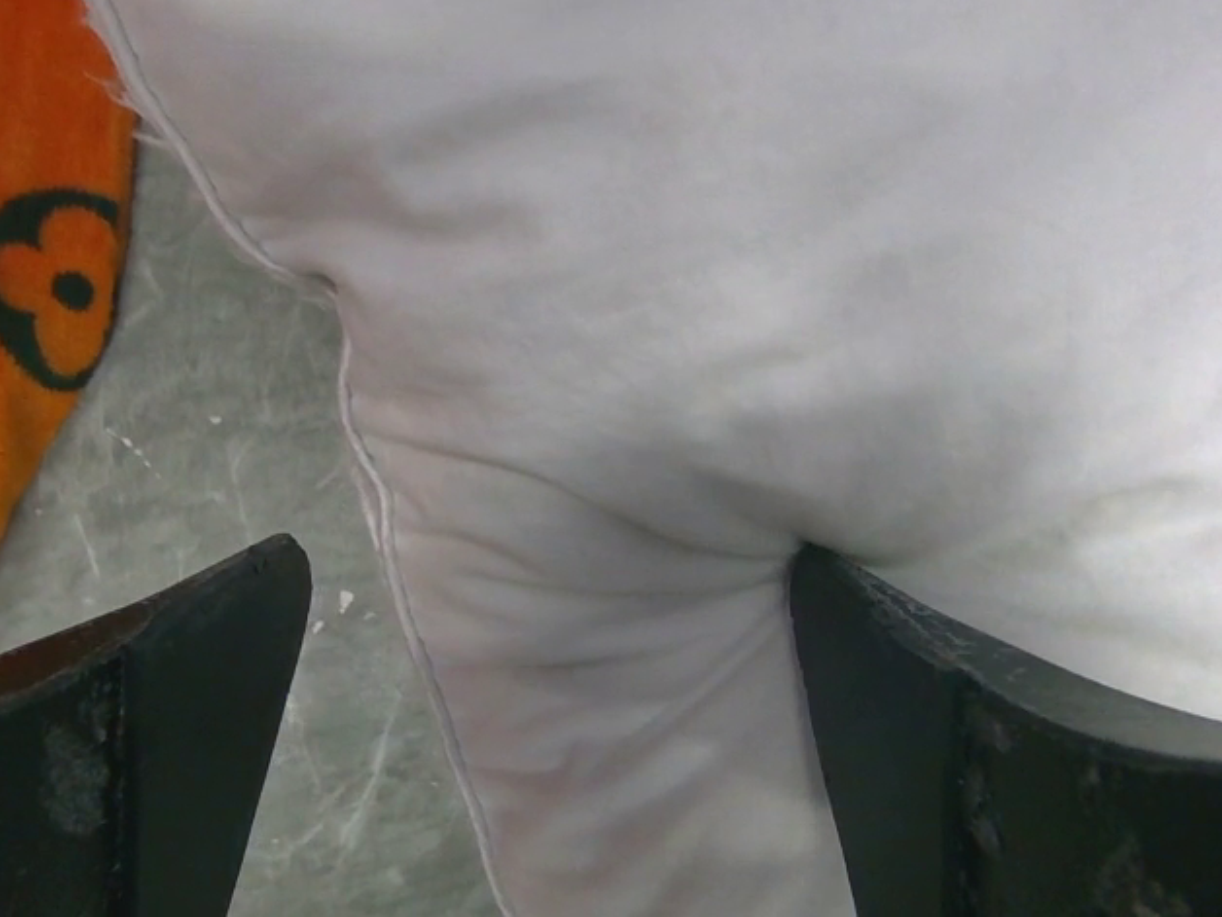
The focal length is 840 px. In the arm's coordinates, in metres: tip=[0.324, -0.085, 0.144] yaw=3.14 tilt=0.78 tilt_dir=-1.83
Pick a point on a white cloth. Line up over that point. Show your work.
White cloth: at (896, 269)
Spot straight below the gripper: (547, 553)
Offset right in the picture ≈ 0.049 m
Offset up in the picture ≈ 0.049 m
Picture right, in the arm's axes = (cos(yaw), sin(yaw)) = (cos(3.14), sin(3.14)) = (-1.000, 0.002)
Picture up, in the arm's axes = (-sin(yaw), cos(yaw)) = (-0.002, -1.000)
Move = offset right * picture right + offset up * picture up = 0.049 * (-1.000, 0.002) + 0.049 * (-0.002, -1.000) = (-0.049, -0.049) m
Target = tip + move = (0.324, -0.085) + (-0.049, -0.049) = (0.275, -0.134) m
Distance to move = sqrt((-0.049)^2 + (-0.049)^2) = 0.069 m
Already lined up (within 0.02 m)? 0.069 >= 0.02, so no
